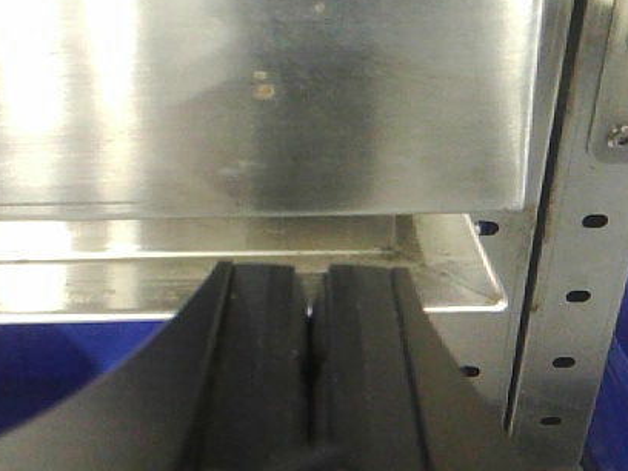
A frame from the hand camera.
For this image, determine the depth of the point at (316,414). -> ~0.083 metres
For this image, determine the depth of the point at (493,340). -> ~0.443 metres
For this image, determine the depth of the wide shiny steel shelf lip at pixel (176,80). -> ~0.193 metres
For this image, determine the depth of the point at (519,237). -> ~0.393 metres
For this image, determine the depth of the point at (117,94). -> ~0.194 metres
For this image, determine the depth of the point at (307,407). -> ~0.084 metres
